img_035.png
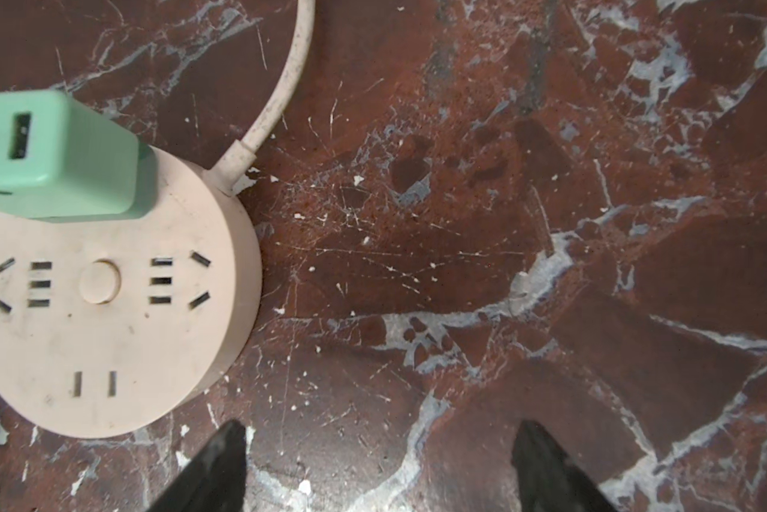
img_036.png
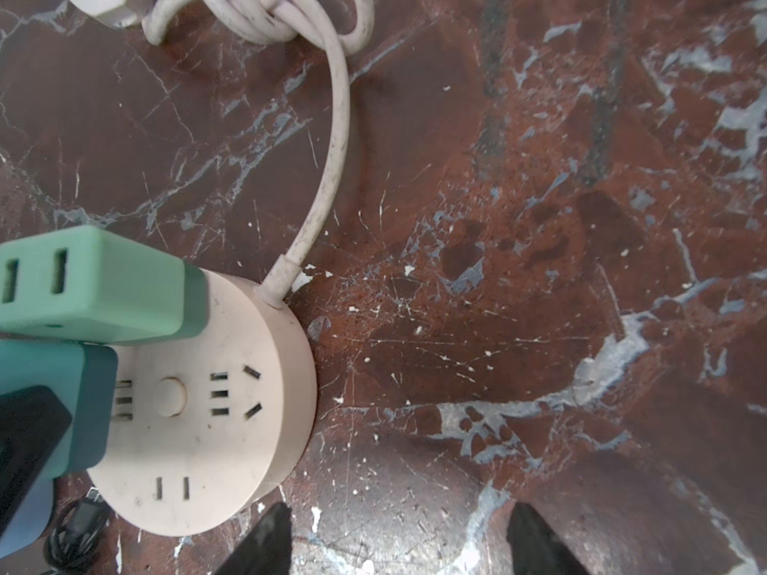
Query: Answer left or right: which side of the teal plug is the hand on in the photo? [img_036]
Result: Right.
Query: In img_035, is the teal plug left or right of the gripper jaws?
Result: Left.
